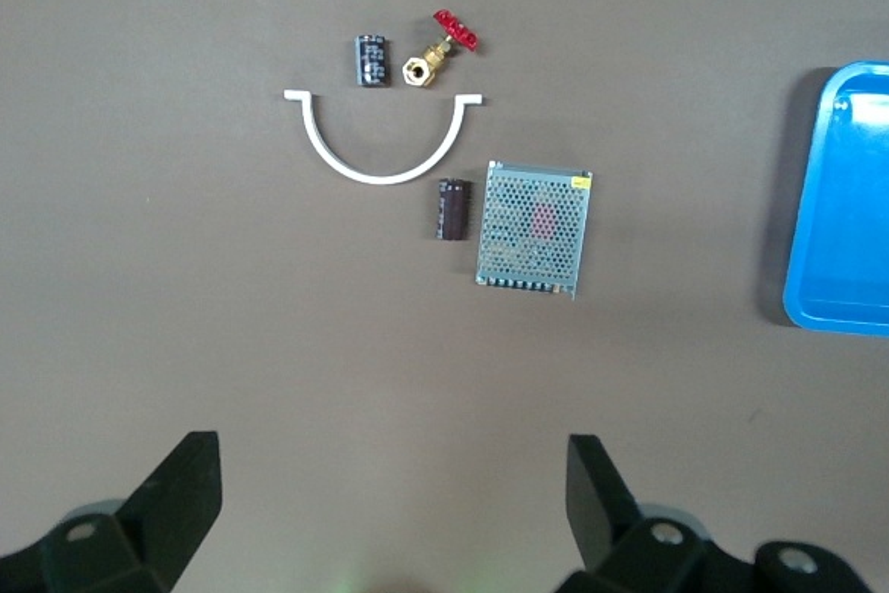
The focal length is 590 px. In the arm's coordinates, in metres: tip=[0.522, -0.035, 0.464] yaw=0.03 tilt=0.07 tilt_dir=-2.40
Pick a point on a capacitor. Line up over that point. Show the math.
Capacitor: pixel (453, 190)
Spot straight below the gripper: (445, 242)
Error right in the picture ≈ 0.010 m
Error up in the picture ≈ 0.056 m
Picture right, in the arm's axes = (cos(yaw), sin(yaw)) = (cos(0.03), sin(0.03)) = (1.000, 0.030)
Picture up, in the arm's axes = (-sin(yaw), cos(yaw)) = (-0.030, 1.000)
Move = error right × picture right + error up × picture up = 0.010 × (1.000, 0.030) + 0.056 × (-0.030, 1.000) = (0.008, 0.056) m
Goal = tip + move = (0.522, -0.035) + (0.008, 0.056) = (0.530, 0.021) m
Length of the move = √(0.008² + 0.056²) = 0.057 m
Lined up before moving (within 0.02 m)? 0.057 ≥ 0.02, so no
